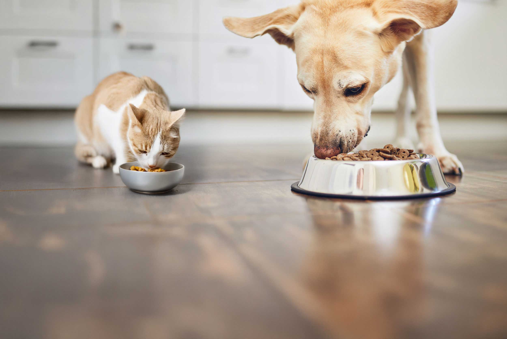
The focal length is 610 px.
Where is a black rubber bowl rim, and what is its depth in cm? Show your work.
Position in the image: (374, 198)
Opposite edges: (292, 190), (453, 192)
Apparent size = sqrt((453 - 292)^2 + (192 - 190)^2) = 161 px
True size ≈ 27.9 cm
Distance from the camera = focal length * true size / apparent size = 610 * 27.9 / 161 = 105.7 cm
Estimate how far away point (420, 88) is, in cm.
132.8
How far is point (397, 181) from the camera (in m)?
1.010
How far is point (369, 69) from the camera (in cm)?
111.6
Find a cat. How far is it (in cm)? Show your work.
Position in the image: (127, 124)
Opposite edges: (76, 127), (182, 118)
Apparent size = sqrt((182 - 76)^2 + (127 - 118)^2) = 106 px
True size ≈ 21.6 cm
Distance from the camera = focal length * true size / apparent size = 610 * 21.6 / 106 = 124.3 cm
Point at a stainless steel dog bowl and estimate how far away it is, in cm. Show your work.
Position in the image: (374, 178)
Opposite edges: (292, 186), (453, 184)
Apparent size = sqrt((453 - 292)^2 + (186 - 184)^2) = 161 px
True size ≈ 26.9 cm
Distance from the camera = focal length * true size / apparent size = 610 * 26.9 / 161 = 101.9 cm
